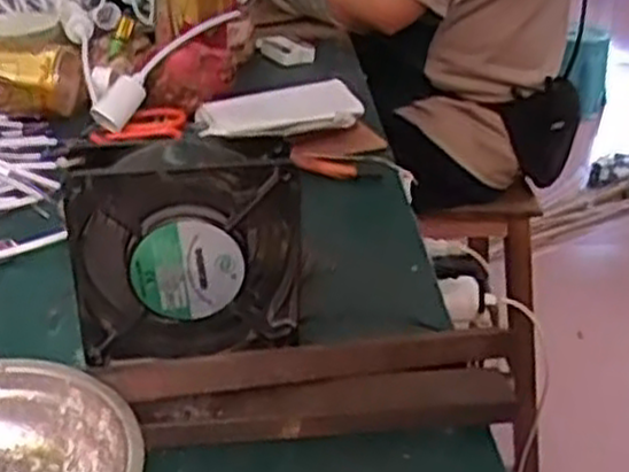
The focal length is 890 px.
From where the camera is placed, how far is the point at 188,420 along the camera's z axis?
433 mm

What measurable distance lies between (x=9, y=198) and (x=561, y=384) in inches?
51.97

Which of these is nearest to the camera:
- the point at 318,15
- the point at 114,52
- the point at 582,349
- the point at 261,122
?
the point at 261,122

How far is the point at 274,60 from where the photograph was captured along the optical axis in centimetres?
97.5

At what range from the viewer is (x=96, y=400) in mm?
405

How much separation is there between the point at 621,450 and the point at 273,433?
1.284 m

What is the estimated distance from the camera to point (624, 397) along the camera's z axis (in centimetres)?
170.4

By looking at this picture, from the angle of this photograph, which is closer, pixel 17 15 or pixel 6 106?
pixel 6 106

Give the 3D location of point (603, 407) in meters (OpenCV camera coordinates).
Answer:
(0.532, 0.316, 1.672)

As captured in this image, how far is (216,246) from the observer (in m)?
0.460

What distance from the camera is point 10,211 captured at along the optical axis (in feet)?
2.104

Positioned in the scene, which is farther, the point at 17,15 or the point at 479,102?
the point at 479,102

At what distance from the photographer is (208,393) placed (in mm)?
439

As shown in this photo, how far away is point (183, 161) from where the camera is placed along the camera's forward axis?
18.23 inches

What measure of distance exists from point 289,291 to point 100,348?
109 mm

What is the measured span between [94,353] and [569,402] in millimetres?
1346

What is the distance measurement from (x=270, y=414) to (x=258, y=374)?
22mm

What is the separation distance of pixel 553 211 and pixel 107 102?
6.118 feet

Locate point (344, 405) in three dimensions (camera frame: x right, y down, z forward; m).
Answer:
(0.015, 0.085, 0.445)

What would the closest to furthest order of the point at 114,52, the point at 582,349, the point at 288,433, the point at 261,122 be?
the point at 288,433
the point at 261,122
the point at 114,52
the point at 582,349

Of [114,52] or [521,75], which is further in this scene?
[521,75]

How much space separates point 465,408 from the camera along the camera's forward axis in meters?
0.451

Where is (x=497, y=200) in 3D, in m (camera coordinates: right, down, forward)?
(0.262, -0.051, 1.294)
